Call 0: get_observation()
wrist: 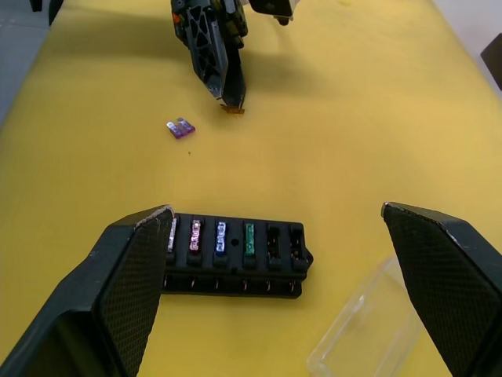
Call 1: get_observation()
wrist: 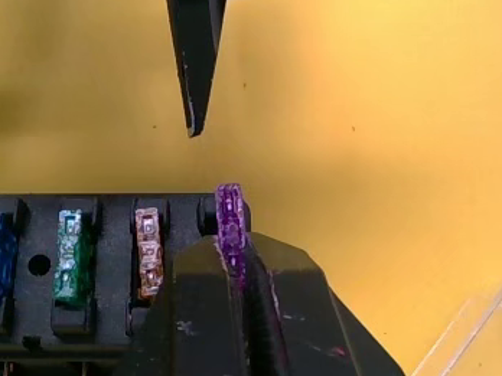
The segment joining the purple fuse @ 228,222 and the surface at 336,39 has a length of 0.103 m.
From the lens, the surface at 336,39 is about 0.180 m away.
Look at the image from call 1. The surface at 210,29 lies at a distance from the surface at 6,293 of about 0.072 m.
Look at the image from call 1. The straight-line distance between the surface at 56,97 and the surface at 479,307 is 0.126 m.
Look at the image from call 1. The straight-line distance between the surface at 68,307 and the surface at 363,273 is 0.074 m.
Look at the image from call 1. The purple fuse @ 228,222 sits 0.096 m from the camera.
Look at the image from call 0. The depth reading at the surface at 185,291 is 0.180 m.
